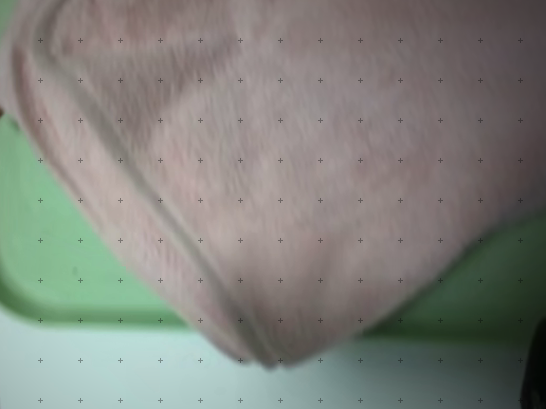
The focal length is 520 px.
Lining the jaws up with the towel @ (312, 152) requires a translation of 3.2 centimetres to the right and 0.8 centimetres up.
